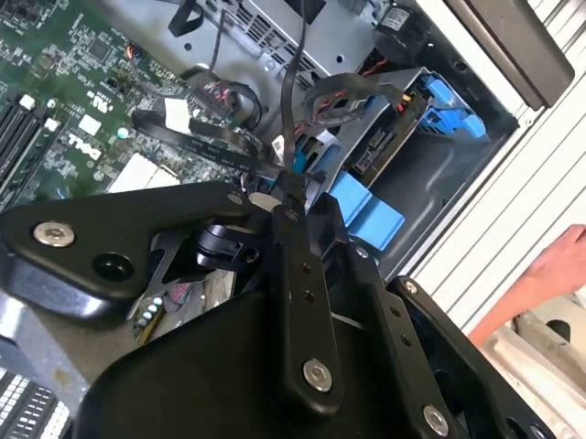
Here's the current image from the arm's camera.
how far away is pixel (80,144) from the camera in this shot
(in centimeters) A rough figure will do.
29 centimeters
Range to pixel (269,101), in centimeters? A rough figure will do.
33 centimeters
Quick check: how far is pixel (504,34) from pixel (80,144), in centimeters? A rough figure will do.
30 centimeters
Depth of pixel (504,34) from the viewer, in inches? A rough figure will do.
7 inches
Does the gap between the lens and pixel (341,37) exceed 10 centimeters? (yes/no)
Yes
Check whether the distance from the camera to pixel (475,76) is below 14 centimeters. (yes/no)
No
